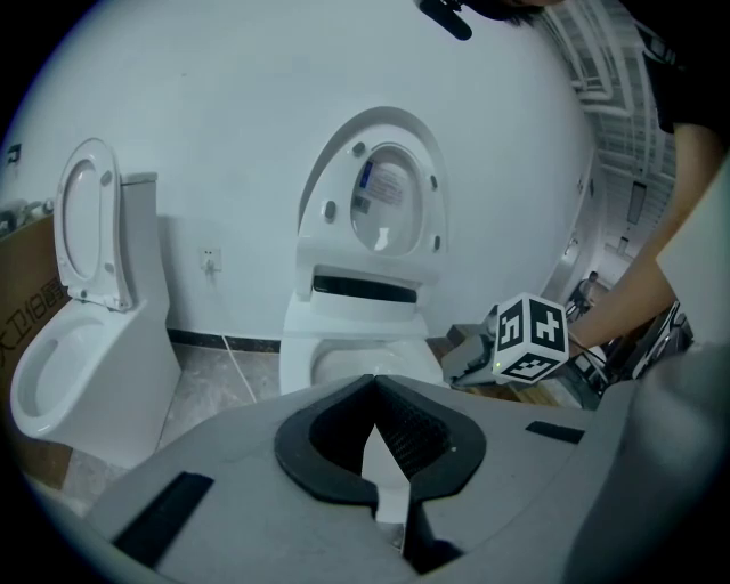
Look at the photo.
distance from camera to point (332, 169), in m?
0.337m.
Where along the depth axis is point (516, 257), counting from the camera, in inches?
37.1in.
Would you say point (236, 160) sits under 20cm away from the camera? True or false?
False.
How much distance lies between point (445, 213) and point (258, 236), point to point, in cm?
58.8cm.
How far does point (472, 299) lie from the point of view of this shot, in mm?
1003mm.
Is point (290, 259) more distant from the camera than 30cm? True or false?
True.
